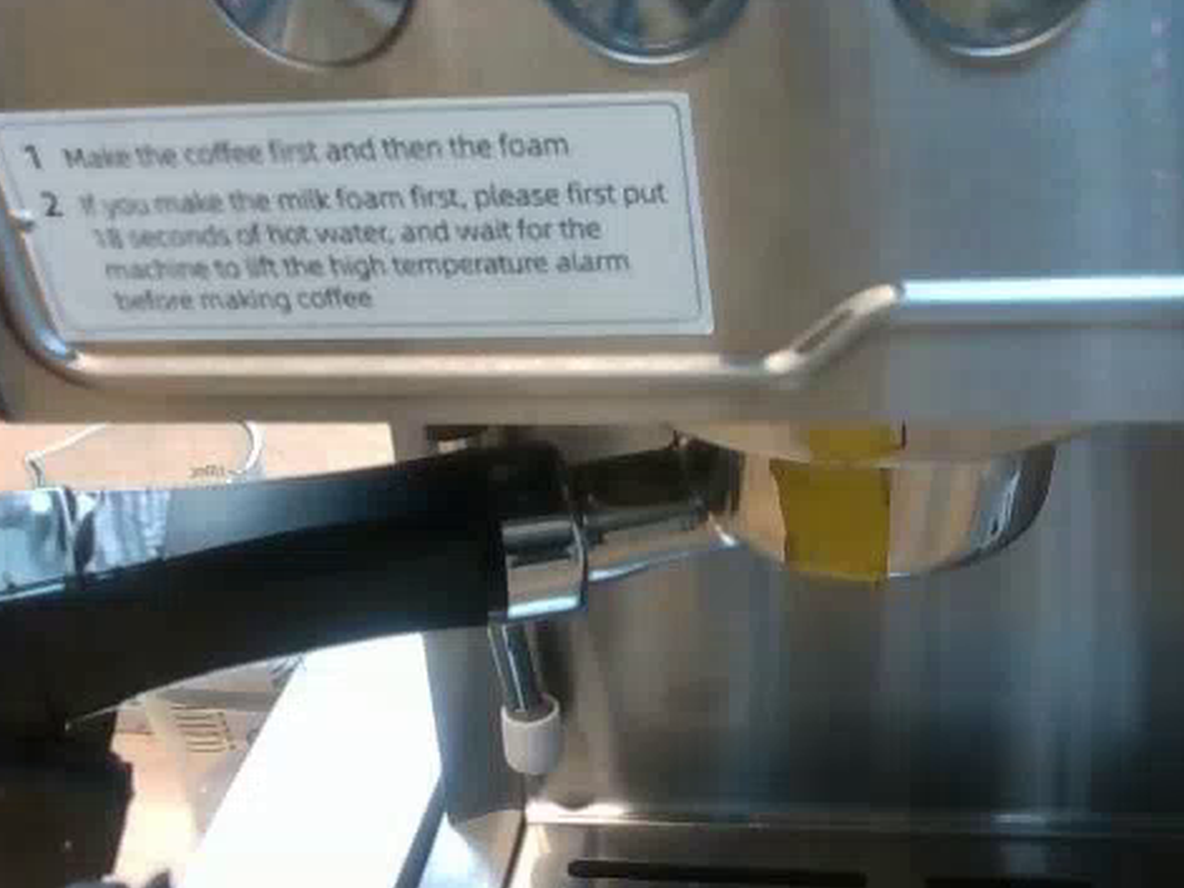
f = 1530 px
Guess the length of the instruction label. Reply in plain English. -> Somewhere around 68 millimeters.
